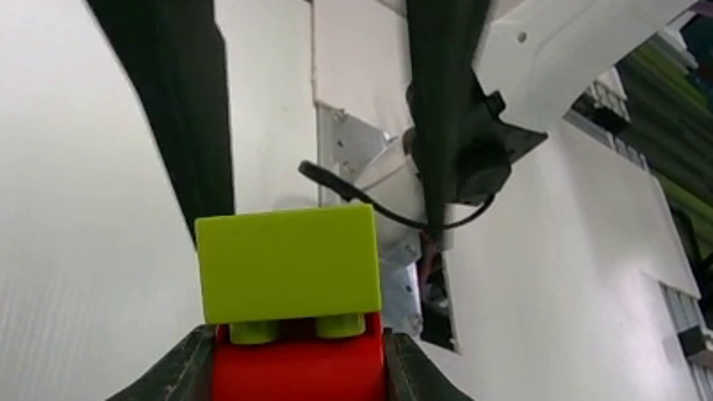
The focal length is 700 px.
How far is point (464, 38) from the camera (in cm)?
13.7
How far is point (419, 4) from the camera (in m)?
0.131
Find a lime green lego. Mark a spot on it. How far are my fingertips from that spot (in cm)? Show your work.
Where the fingertips would meet: at (303, 346), depth ~ 14.9 cm
Lime green lego: at (278, 266), depth ~ 12.5 cm
Forward = object depth - fingertip depth = 12.5 - 14.9 = -2.4 cm
Right of the fingertips ~ -0.3 cm
Down from the fingertips ~ -1.7 cm
Total distance = sqrt(forward**2 + right**2 + down**2) = sqrt((-2.4)**2 + (-0.3)**2 + (-1.7)**2) = 3.0 cm
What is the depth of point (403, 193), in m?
0.505
